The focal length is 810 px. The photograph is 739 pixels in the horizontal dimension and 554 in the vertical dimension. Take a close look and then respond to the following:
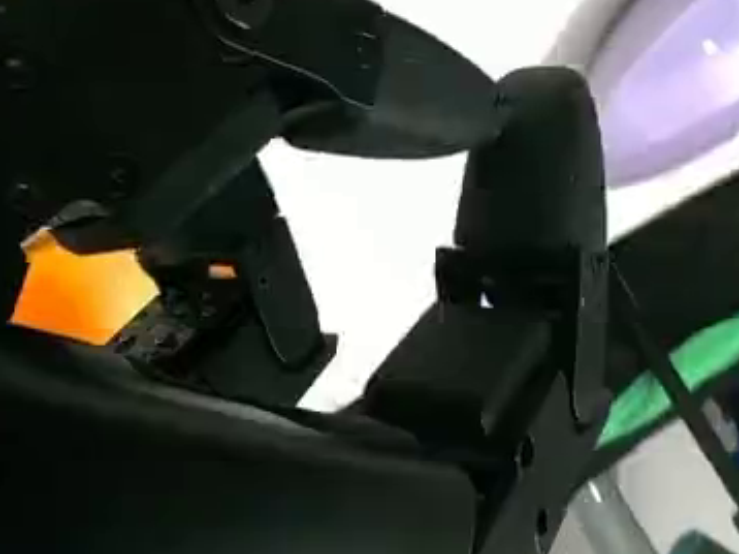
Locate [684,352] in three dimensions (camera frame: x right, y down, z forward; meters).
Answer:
(0.369, 0.089, 0.912)

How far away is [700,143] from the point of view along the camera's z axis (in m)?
0.395

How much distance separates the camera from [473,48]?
10.13 inches

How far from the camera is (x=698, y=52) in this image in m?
0.343

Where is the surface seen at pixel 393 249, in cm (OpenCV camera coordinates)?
(1.2, -1.3, 38.7)

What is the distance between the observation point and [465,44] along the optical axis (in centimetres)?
25.4

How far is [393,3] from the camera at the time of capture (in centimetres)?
21.8

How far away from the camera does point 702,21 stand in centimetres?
32.1

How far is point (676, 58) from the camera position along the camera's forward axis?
337 mm

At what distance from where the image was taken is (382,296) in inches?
17.40

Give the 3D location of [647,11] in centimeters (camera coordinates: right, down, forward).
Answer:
(9.2, -8.9, 25.9)

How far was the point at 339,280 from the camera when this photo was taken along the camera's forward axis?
38.5cm
